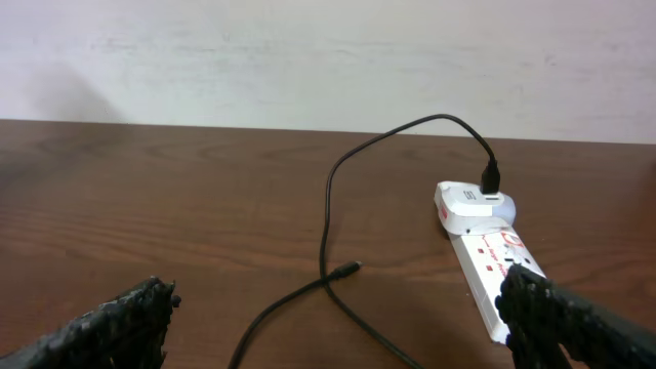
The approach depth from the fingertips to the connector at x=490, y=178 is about 230 millimeters.
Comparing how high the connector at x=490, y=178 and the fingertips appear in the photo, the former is higher.
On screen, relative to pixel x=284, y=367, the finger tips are higher.
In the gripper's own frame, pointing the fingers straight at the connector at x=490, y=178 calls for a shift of 162 millimeters to the right and 61 millimeters down.
